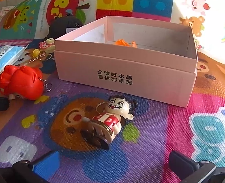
Is the grinning keychain doll at (111,117) nearer the camera than the point at (80,111), or is it the reverse?
The grinning keychain doll at (111,117)
Can you tell how much farther the camera is from the point at (85,19) than from the point at (64,165)?
Approximately 29.9 centimetres
How far away from the viewer does the point at (42,127) sit?
Approximately 18.5 centimetres
how much further back is the pink box at (125,72) compared to the play mat at (156,131)
Approximately 3.3 centimetres
Between the pink box at (125,72) and the play mat at (156,131), what's the distance?
Approximately 8.2 centimetres
